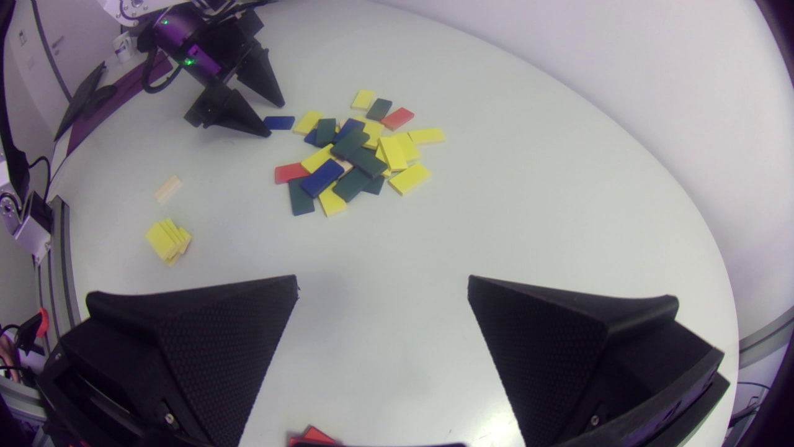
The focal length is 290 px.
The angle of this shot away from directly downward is 30 degrees.
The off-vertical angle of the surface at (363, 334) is 90 degrees.
